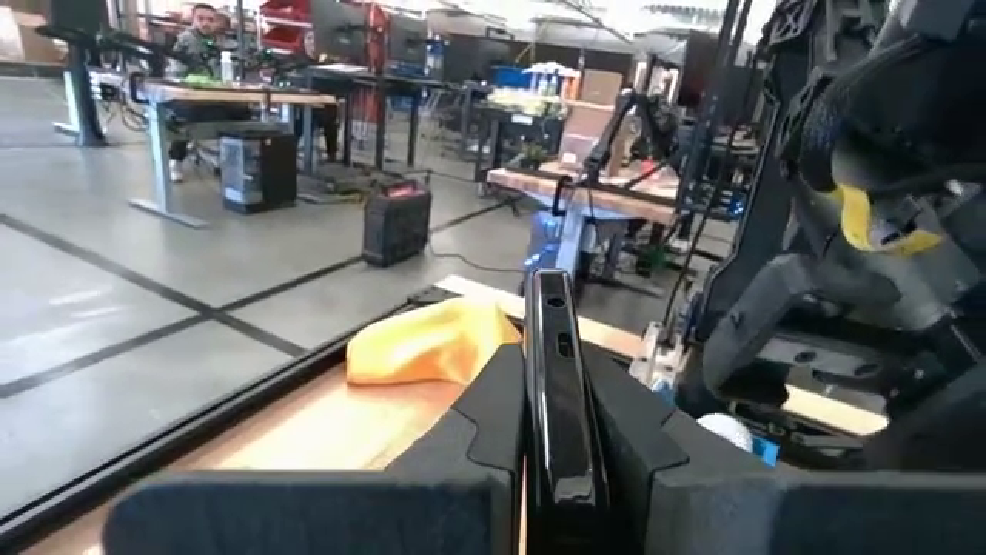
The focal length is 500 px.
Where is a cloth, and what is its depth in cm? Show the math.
Position in the image: (427, 339)
Opposite edges: (432, 304), (433, 380)
Size in pixels = √((433 - 432)² + (380 - 304)²) = 76 px
True size ≈ 8.3 cm
Depth = focal length · true size / size in pixels = 500 · 8.3 / 76 = 54.6 cm
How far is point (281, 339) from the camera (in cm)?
209.4
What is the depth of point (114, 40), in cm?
311.4
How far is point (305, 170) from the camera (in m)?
4.453
